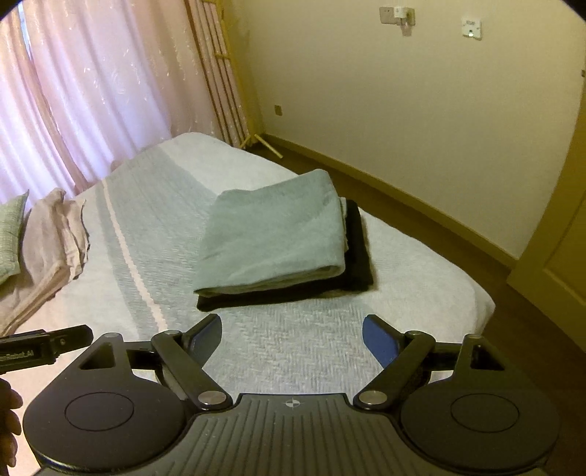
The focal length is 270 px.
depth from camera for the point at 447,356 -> Somewhere near 7.5 centimetres.
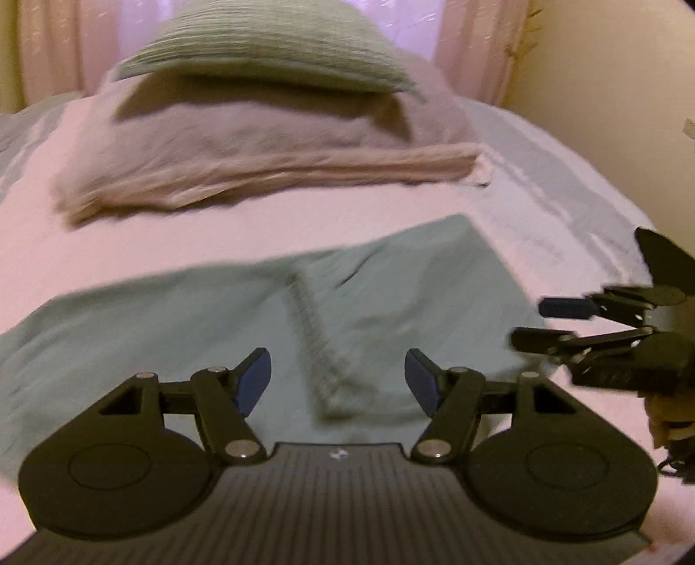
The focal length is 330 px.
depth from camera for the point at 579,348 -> Somewhere near 20.5 centimetres.
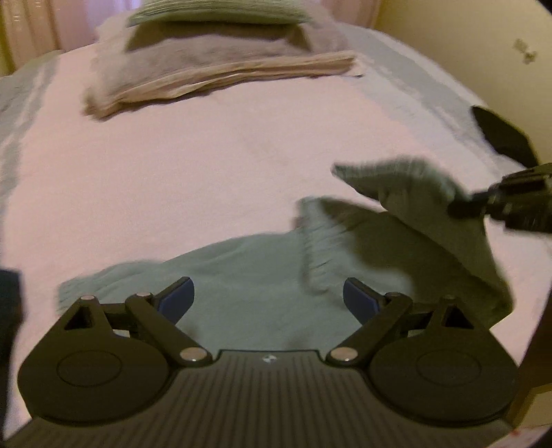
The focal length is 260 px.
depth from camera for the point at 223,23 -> Somewhere near 45.3 centimetres.
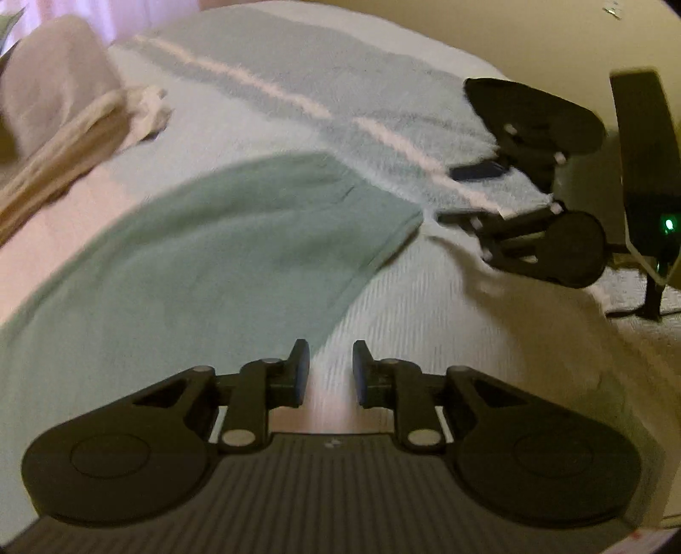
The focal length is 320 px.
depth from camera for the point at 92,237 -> Somewhere near 24.6 centimetres.
